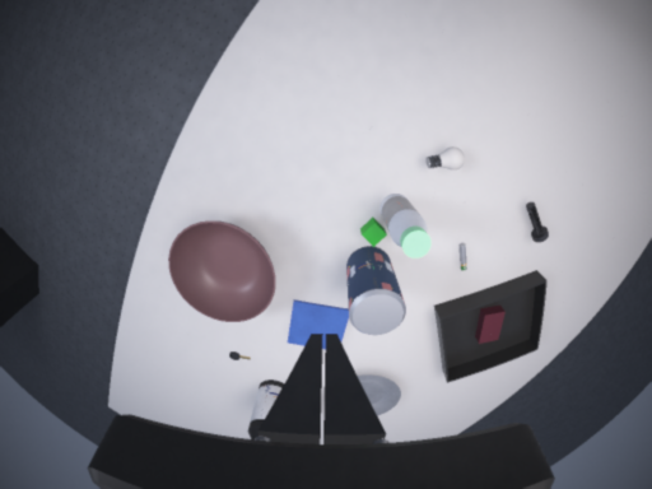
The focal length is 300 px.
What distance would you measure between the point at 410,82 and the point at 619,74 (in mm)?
416

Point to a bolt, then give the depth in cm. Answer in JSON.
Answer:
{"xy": [538, 228], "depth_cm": 38.0}

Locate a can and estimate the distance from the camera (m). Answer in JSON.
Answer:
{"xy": [373, 292], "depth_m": 0.317}

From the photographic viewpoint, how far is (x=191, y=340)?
0.519 metres

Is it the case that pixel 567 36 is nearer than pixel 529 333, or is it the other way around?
pixel 567 36

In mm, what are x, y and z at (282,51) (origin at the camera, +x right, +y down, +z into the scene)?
(-55, -243, 320)

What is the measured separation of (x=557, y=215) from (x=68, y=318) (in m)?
2.533

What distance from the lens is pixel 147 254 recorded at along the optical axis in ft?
1.459

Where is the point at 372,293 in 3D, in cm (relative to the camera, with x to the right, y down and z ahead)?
(5.0, 5.3, 31.6)

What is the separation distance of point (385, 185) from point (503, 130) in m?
0.192

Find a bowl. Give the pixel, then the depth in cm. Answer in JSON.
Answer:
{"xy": [222, 271], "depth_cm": 44.7}

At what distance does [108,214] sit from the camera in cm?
118.5

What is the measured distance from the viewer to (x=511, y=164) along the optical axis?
0.366 m

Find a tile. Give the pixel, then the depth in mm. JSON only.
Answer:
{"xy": [316, 321], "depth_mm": 477}

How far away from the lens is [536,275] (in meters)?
0.421

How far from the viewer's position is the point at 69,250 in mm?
1280

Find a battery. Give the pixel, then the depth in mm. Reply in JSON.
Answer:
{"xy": [462, 256], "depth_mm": 416}

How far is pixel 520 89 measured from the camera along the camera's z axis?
32.0cm

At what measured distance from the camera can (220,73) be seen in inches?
13.05

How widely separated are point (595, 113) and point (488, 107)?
0.733 ft

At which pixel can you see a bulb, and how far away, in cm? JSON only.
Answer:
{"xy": [447, 159], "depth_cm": 34.5}

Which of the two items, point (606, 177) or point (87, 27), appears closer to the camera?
point (606, 177)

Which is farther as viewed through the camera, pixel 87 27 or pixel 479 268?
pixel 87 27
